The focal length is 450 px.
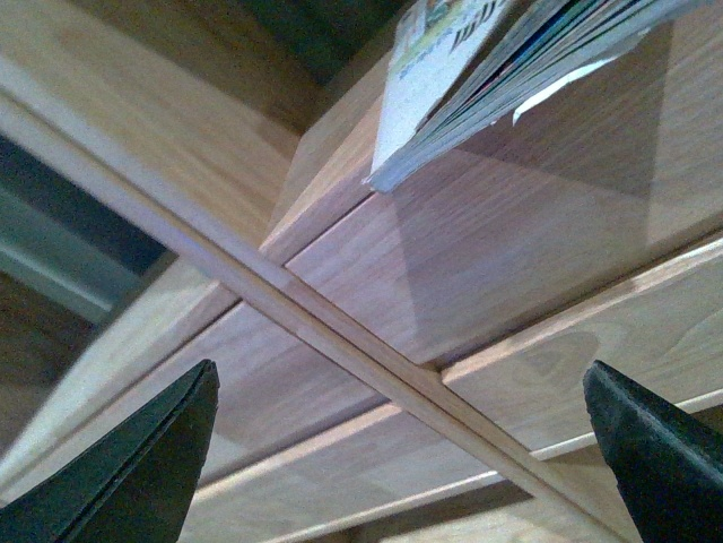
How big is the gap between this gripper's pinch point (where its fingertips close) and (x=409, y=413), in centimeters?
29.6

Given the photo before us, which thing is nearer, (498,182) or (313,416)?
(498,182)

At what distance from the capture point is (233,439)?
434 millimetres

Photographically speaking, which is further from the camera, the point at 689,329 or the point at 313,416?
the point at 313,416

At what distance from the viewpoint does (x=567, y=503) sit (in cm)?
47.6

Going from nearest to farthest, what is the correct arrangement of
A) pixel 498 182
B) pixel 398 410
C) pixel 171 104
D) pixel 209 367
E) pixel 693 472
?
1. pixel 693 472
2. pixel 209 367
3. pixel 498 182
4. pixel 171 104
5. pixel 398 410

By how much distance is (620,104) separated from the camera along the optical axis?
0.662 ft

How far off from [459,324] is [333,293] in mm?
90

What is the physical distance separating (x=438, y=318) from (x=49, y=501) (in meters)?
0.263

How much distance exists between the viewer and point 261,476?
1.555ft

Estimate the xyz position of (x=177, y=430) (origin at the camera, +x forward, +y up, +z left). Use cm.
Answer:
(8.0, -2.8, 3.3)

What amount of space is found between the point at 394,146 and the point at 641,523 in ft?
0.432

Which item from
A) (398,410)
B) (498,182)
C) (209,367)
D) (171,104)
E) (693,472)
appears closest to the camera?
(693,472)

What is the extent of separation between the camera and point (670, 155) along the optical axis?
21.7 cm

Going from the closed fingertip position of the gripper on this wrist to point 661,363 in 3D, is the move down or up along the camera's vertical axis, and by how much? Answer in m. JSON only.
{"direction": "down", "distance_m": 0.040}

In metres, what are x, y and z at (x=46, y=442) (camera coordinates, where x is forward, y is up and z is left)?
(0.476, -0.177, 0.337)

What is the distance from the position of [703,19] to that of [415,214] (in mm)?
145

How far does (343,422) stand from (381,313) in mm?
144

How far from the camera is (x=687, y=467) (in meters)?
0.072

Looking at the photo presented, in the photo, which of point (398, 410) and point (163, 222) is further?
point (398, 410)

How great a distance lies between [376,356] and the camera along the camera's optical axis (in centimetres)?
33.8

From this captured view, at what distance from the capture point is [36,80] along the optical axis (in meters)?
0.212

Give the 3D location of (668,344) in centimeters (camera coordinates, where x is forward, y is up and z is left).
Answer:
(30.8, -4.7, -21.2)

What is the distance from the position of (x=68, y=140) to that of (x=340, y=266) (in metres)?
0.158

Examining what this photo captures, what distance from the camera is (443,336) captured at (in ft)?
1.051

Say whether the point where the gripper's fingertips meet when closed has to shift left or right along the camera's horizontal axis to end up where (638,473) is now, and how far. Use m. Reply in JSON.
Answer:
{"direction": "right", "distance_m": 0.044}

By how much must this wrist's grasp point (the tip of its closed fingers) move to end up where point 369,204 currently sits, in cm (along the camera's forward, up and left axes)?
(14.4, 6.2, 0.3)
